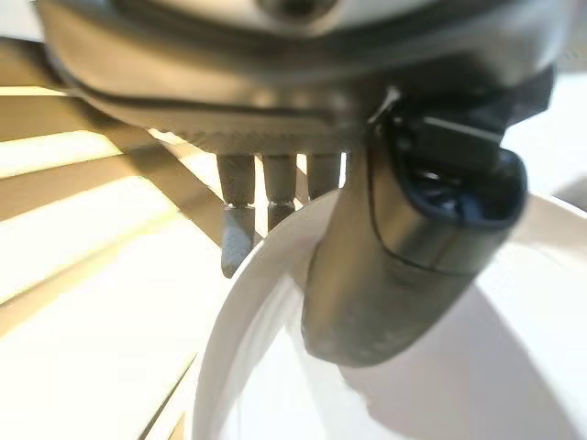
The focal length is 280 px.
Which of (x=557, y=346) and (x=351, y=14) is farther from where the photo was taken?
(x=557, y=346)

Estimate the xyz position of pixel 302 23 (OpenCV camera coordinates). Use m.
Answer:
(0.000, -0.032, 0.042)

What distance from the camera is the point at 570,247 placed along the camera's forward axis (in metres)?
0.101

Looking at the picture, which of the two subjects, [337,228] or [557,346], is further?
[557,346]

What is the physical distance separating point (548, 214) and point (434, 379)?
0.241 feet

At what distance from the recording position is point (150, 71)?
0.046 meters

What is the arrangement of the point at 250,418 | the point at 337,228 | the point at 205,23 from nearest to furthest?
1. the point at 205,23
2. the point at 337,228
3. the point at 250,418

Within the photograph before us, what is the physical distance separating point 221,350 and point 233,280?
21mm

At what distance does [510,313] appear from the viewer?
0.345 ft

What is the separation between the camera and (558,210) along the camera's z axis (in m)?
0.098

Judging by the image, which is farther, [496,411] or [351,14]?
[496,411]

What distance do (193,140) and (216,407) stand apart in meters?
0.081

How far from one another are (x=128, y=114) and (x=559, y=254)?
0.140 m

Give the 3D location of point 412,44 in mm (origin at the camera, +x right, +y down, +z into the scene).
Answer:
(17, -30, 43)

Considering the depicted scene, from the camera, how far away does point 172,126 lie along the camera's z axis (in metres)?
0.060

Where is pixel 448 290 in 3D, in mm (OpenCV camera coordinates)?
(31, 12, 60)

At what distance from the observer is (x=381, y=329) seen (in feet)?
0.239

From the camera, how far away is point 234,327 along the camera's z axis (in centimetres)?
8.6

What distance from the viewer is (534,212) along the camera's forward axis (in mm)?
101

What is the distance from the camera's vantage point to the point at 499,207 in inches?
1.93

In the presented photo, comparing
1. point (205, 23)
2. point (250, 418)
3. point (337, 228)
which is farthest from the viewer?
point (250, 418)

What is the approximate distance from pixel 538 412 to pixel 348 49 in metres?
0.128
